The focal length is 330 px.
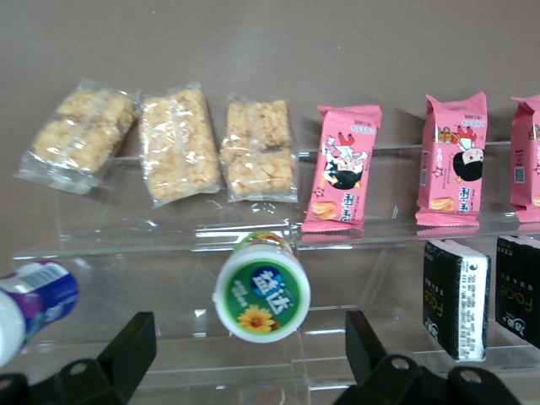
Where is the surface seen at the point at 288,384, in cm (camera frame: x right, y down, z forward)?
(1.7, 19.7, 35.1)

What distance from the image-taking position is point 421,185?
0.313m

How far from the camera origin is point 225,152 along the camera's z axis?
311 mm

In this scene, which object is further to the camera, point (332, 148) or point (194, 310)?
point (194, 310)

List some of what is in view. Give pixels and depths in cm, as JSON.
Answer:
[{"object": "pink snack packets", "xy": [344, 167], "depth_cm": 28.6}]

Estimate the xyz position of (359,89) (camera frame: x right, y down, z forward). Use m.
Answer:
(0.093, -0.122, 0.350)

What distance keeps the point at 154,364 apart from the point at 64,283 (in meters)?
0.160

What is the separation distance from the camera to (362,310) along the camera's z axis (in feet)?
1.174

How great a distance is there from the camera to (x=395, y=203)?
1.162ft

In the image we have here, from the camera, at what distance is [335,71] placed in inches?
13.72

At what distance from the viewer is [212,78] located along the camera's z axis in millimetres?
344

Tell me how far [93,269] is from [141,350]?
265mm

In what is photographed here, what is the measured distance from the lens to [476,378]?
8.7 cm

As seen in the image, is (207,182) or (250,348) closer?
(207,182)

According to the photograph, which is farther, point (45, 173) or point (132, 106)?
point (132, 106)

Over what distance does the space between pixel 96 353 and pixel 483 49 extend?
538 millimetres

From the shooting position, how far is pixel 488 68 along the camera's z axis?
35.3cm

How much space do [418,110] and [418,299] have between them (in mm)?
209
